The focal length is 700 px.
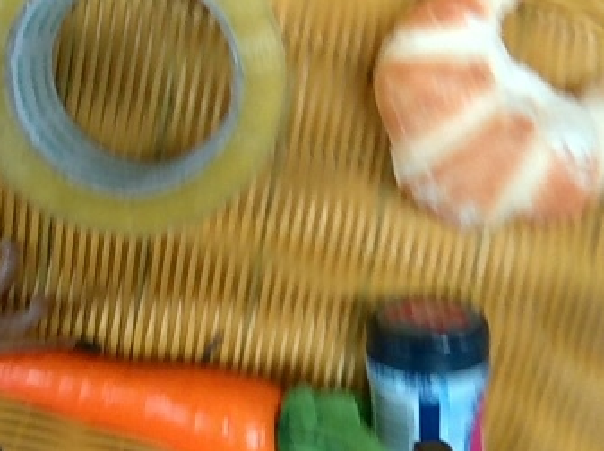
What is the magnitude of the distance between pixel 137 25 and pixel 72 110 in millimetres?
44

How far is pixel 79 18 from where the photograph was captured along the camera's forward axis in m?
0.271

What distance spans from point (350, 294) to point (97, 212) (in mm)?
117

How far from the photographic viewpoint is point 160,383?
28.9 centimetres

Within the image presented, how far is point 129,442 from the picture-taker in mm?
301

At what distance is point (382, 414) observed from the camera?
0.276 meters

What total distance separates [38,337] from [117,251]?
51mm

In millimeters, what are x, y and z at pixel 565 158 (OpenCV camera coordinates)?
(91, -23, 244)

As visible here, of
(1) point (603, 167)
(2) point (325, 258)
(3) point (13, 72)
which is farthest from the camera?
(2) point (325, 258)

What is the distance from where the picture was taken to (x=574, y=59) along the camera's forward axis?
274 mm

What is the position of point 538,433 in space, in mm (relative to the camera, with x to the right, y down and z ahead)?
(102, 90, 310)

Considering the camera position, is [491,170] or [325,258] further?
[325,258]

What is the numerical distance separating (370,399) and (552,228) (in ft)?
0.339

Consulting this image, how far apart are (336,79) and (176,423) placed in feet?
0.509

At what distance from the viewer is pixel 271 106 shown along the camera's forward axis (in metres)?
0.235

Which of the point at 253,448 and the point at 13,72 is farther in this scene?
the point at 253,448

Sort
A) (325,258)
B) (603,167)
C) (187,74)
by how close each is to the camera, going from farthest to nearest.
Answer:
(325,258)
(187,74)
(603,167)

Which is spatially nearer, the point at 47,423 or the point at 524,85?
the point at 524,85

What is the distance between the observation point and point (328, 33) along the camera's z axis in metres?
0.278

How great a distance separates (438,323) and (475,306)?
0.039m

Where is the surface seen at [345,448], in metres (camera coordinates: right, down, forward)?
(0.016, 0.087, 0.276)

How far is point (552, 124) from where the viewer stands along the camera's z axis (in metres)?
0.246

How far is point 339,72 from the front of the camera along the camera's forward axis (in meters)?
0.280
